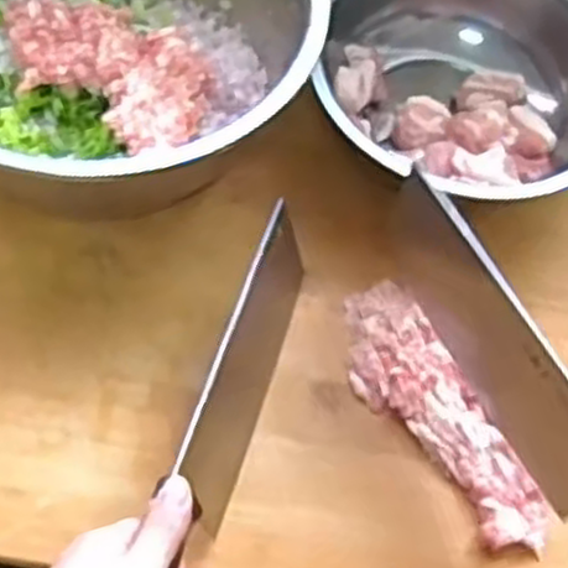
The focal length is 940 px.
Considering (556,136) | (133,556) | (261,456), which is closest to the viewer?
(133,556)

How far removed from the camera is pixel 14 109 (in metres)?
0.576

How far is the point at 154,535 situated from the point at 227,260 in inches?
8.19

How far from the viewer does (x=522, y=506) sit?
0.533 metres

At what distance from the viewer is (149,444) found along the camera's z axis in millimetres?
525

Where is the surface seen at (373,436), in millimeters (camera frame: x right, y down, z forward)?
(50, 87, 548)

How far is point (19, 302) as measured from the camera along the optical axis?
0.548 m

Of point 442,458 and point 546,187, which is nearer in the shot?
point 442,458

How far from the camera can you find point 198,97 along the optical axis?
58.2 centimetres

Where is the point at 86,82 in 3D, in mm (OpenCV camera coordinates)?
(-124, -126, 575)

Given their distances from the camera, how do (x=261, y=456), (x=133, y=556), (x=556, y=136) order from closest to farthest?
(x=133, y=556) → (x=261, y=456) → (x=556, y=136)

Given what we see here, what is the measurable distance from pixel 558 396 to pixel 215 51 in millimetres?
320

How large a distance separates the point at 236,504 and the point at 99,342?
123 millimetres

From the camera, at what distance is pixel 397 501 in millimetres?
535

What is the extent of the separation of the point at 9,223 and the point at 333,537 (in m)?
0.270

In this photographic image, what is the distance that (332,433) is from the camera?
545 millimetres

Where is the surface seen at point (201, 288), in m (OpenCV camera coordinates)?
(-0.050, 0.003, 0.565)

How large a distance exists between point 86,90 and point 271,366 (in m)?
0.210

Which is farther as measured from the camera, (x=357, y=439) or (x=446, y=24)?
(x=446, y=24)

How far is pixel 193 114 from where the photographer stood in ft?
1.907

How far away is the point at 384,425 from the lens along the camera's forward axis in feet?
1.804

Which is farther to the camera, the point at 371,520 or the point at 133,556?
the point at 371,520

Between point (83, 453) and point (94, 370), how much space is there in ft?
0.160
